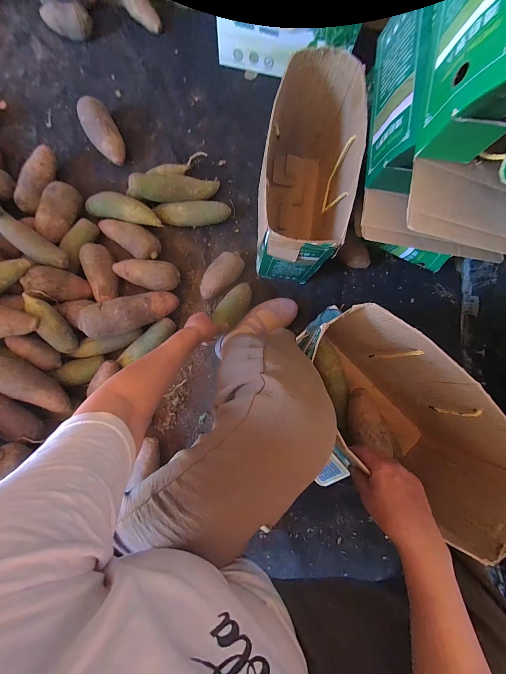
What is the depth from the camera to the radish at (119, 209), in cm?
68.2
